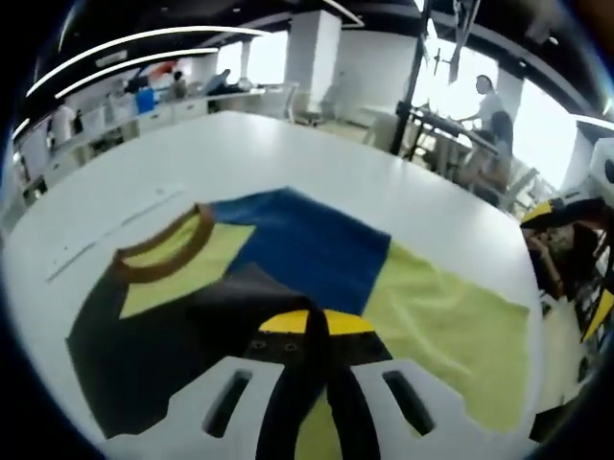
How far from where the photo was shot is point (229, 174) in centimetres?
30.0

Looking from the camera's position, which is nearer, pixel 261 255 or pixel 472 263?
pixel 261 255

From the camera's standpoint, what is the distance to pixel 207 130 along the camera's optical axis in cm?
50.7

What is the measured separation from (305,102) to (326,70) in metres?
1.040

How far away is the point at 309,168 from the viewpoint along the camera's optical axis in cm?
34.5

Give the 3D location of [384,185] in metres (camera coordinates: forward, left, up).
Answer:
(0.332, -0.119, 0.068)

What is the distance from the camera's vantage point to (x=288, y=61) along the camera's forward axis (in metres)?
3.354

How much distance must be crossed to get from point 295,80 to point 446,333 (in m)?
4.618

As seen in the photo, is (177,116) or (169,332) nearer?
(169,332)

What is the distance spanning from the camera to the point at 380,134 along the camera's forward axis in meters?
1.758

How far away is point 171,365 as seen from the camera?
87 millimetres

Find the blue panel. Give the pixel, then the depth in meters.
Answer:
(307,244), 0.195 meters

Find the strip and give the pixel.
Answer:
(80, 257)

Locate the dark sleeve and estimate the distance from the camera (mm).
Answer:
(192,326), 116 mm

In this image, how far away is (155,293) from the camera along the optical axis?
127 millimetres

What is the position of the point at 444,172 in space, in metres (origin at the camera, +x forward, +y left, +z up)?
(1.661, -1.273, 0.522)

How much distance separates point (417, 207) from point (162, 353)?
355 mm

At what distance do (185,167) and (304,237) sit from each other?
279 mm

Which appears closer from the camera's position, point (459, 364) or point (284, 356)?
point (284, 356)

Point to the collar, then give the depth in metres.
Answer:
[158, 254], 0.158 metres

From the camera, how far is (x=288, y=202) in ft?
0.792
